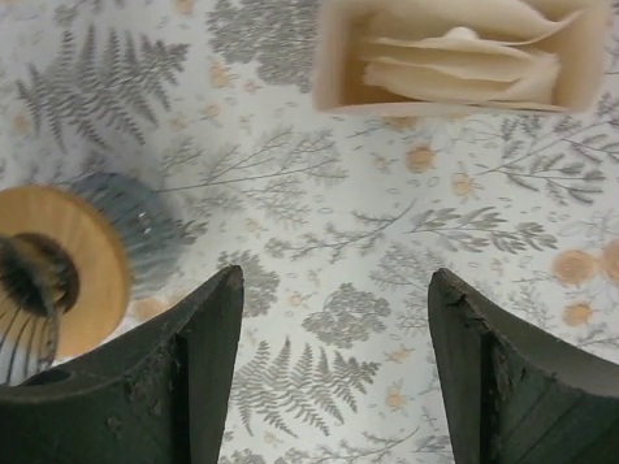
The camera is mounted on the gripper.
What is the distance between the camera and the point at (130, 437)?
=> 0.073m
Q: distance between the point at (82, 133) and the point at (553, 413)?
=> 0.442m
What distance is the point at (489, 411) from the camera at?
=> 0.091m
